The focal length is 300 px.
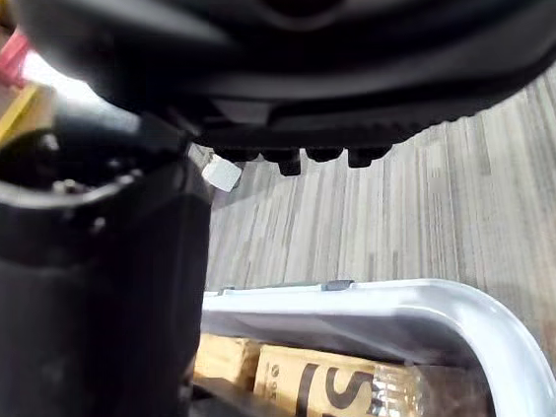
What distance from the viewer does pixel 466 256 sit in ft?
2.301

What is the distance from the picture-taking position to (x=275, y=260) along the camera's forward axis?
3.911 ft

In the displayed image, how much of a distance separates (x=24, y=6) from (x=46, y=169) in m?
0.023

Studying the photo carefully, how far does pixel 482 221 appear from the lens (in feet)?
2.311

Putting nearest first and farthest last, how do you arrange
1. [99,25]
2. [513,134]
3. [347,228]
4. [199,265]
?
[99,25] → [199,265] → [513,134] → [347,228]

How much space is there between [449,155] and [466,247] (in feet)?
0.879

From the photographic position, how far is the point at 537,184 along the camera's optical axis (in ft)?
2.133

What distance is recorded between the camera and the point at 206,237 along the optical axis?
0.067m

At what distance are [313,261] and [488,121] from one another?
64.6cm

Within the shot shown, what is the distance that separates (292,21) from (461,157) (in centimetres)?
90.5

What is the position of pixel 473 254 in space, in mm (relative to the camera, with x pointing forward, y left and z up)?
(692, -455, -109)

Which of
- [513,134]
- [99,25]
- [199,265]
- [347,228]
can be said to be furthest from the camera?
[347,228]

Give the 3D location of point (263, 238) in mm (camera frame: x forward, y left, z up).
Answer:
(1303, 61, -133)

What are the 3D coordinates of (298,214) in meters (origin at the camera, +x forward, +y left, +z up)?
(1.190, -0.082, -0.026)

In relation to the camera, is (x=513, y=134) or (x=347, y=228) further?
(x=347, y=228)

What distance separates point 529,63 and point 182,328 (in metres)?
0.084

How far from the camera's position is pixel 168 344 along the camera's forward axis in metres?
0.059

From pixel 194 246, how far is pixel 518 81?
2.78 inches

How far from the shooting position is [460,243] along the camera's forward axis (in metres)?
0.722

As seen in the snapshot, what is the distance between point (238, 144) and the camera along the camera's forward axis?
0.228 feet

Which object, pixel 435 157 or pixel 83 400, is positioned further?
pixel 435 157

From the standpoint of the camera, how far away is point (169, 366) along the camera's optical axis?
0.061m
